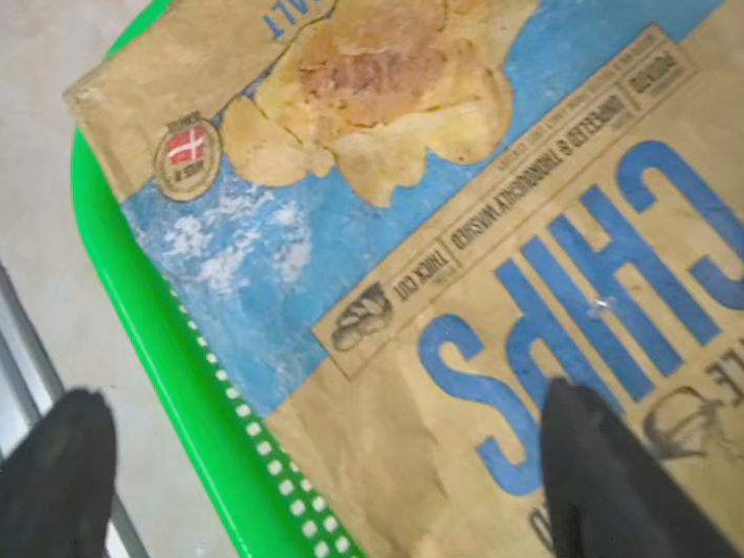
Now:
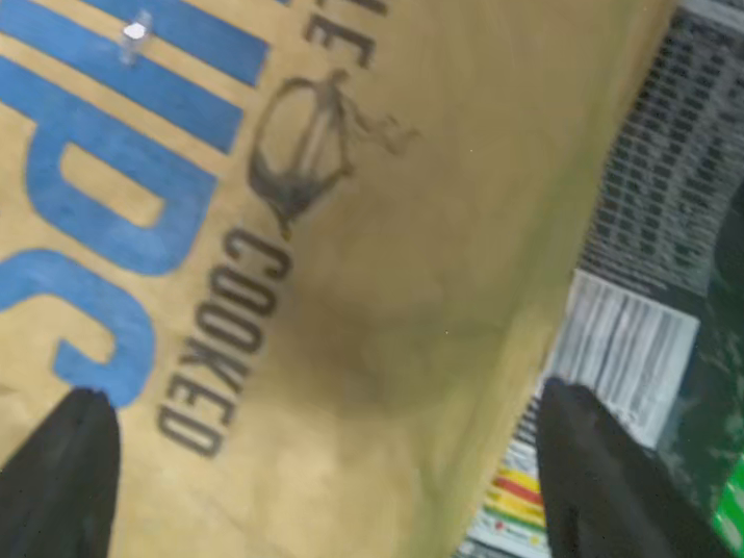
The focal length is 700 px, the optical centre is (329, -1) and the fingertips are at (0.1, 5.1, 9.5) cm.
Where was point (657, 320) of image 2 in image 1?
out of view
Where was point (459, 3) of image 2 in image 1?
out of view
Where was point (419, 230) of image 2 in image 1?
[724, 497]
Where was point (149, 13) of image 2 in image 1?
[615, 298]
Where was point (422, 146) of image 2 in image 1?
out of view
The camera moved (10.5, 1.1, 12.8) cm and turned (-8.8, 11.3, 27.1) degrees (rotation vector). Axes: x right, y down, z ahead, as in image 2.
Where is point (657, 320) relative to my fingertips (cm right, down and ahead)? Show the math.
Match in image 1: out of view, so can't triangulate
Estimated depth ~ 15.2 cm
Right of the camera ~ 7.1 cm
Down from the camera ~ 6.5 cm
From the fingertips = (right, down, depth) - fingertips = (7.1, 6.5, 15.2) - (0.1, 5.1, 9.5) = (7.0, 1.4, 5.7) cm
Between the fingers? no
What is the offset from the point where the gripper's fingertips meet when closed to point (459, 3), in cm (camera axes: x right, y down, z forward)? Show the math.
Match in image 1: out of view, so can't triangulate
Estimated depth ~ 11.3 cm
Right of the camera = (x - centre x) * depth / focal length = (459 - 329) * 11.3 / 700 = 2.1 cm
Down from the camera = (y - centre y) * depth / focal length = (3 - (-1)) * 11.3 / 700 = 0.1 cm
From the fingertips = (right, down, depth) - fingertips = (2.1, 0.1, 11.3) - (0.1, 5.1, 9.5) = (2.0, -5.0, 1.8) cm
Between the fingers? no
